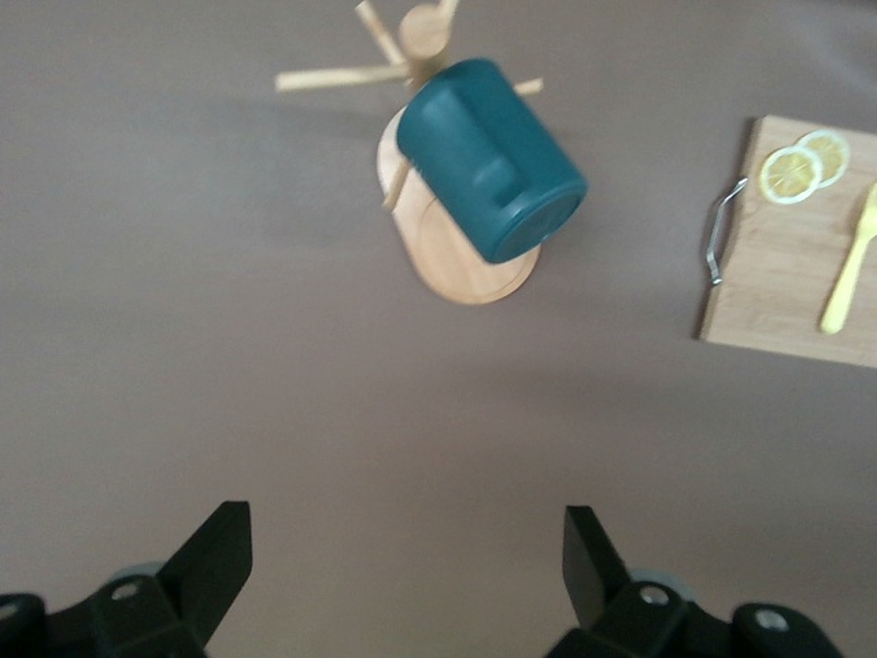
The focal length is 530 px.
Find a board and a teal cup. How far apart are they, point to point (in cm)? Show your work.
Board: at (787, 252), depth ~ 56.2 cm
Teal cup: at (473, 140), depth ~ 28.2 cm
Gap across the image ~ 35.2 cm
Depth gap = 56.2 - 28.2 = 28.0 cm
Total distance = sqrt(gap across the image**2 + depth gap**2) = sqrt(35.2**2 + 28.0**2) = 45.0 cm
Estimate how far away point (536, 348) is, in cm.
59.2
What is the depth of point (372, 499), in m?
0.620
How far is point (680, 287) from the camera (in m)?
0.583
